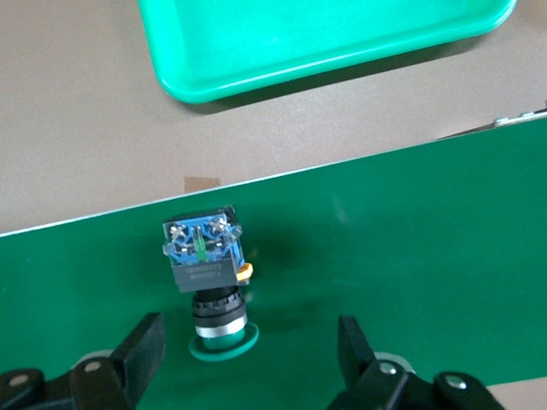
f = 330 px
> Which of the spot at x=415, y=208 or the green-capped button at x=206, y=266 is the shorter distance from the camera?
The green-capped button at x=206, y=266
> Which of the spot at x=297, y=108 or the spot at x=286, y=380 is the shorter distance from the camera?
The spot at x=286, y=380
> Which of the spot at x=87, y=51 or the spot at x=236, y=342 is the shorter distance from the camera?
The spot at x=236, y=342
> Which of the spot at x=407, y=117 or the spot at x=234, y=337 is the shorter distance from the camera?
The spot at x=234, y=337
